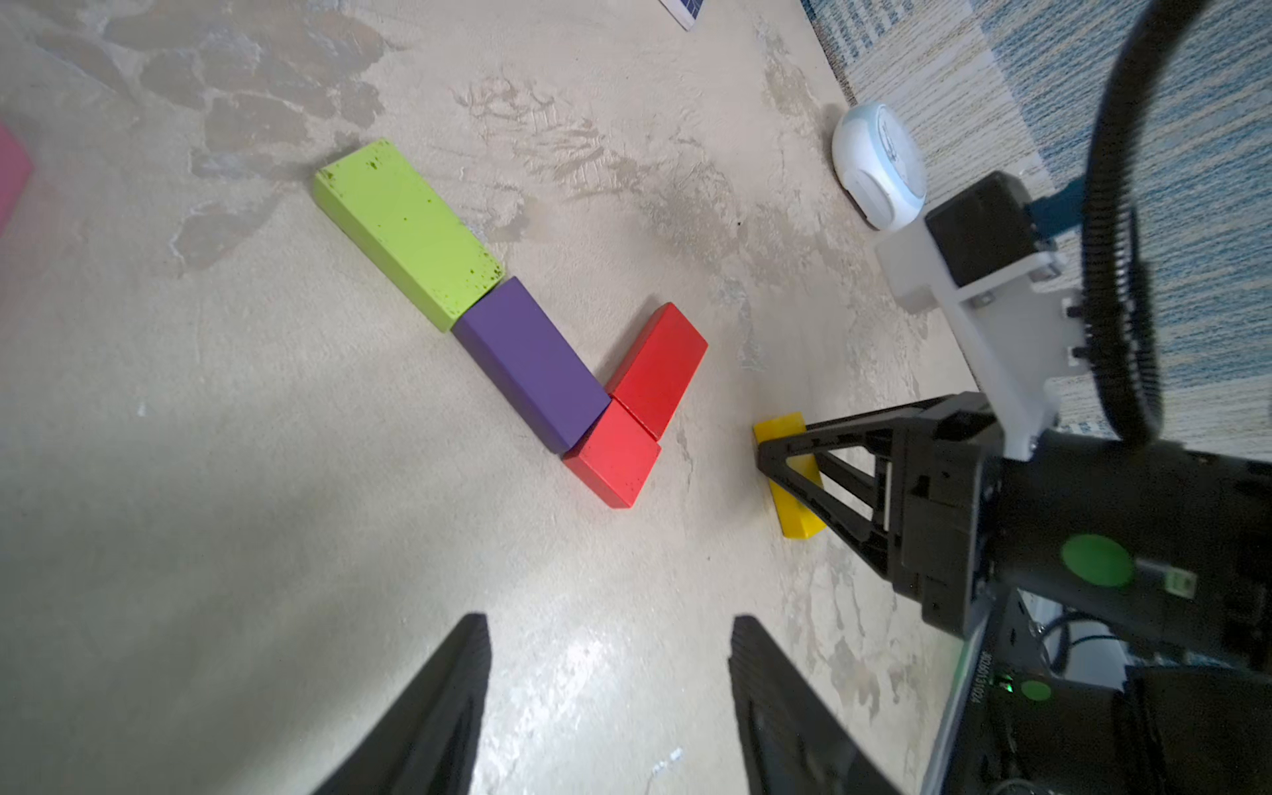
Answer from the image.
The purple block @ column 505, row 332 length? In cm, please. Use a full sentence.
The estimated length of the purple block @ column 505, row 332 is 6.0 cm.
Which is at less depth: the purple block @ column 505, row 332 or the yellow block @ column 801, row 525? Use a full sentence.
Between the yellow block @ column 801, row 525 and the purple block @ column 505, row 332, the nearer to the camera turns out to be the purple block.
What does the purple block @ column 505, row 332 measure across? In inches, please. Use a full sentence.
The true width of the purple block @ column 505, row 332 is 1.2 in.
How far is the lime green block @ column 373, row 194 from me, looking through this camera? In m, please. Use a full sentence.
The estimated depth of the lime green block @ column 373, row 194 from the camera is 0.152 m.
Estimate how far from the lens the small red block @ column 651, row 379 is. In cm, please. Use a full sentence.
The range from the camera to the small red block @ column 651, row 379 is 20.0 cm.
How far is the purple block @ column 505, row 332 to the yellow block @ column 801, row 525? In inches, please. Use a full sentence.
The distance separating the purple block @ column 505, row 332 and the yellow block @ column 801, row 525 is roughly 7.1 in.
